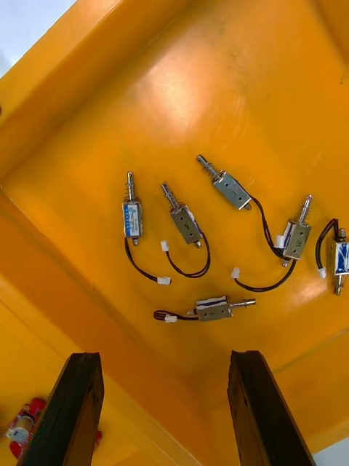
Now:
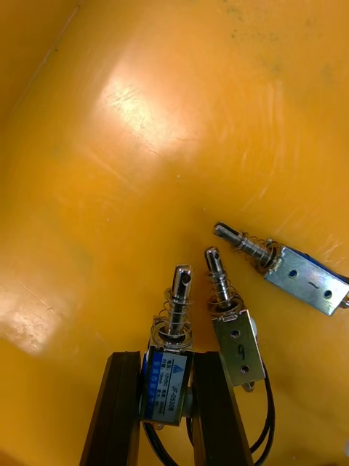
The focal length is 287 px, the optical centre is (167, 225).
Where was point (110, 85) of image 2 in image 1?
[165, 75]
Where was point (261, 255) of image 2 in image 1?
[215, 174]
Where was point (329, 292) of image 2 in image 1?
[241, 198]
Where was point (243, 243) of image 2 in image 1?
[208, 166]
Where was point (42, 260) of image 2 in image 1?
[109, 154]
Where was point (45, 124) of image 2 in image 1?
[129, 86]
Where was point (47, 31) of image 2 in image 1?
[144, 42]
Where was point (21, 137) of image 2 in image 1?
[115, 89]
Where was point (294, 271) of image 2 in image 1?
[227, 184]
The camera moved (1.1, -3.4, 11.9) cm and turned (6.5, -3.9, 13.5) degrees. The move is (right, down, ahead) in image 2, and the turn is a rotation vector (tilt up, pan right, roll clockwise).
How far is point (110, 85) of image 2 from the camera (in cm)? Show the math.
Match in image 1: (165, 75)
Lens distortion: small
Corrected for the turn = (165, 75) rotated by (-6.5, 3.9, -13.5) degrees = (155, 116)
Disparity in x = 155 − 110 = 45 px
Pixels from centre = 155 − 167 = -12 px
Depth = (focal length × move right − pixels from centre × move ahead) / disparity = (287 × 1.1 − (-12) × 11.9) / 45 = (315.7 − (-142.8)) / 45 = 458.5 / 45 = 10.2 cm
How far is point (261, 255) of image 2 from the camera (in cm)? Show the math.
Match in image 1: (215, 174)
Lens distortion: small
Corrected for the turn = (215, 174) rotated by (-6.5, 3.9, -13.5) degrees = (225, 194)
Disparity in y = 194 − 255 = -61 px
Pixels from centre = 194 − 225 = -31 px
Depth = (focal length × move down − pixels from centre × move ahead) / disparity = (287 × (-3.4) − (-31) × 11.9) / (-61) = (-975.8 − (-368.9)) / (-61) = -606.9 / (-61) = 9.9 cm
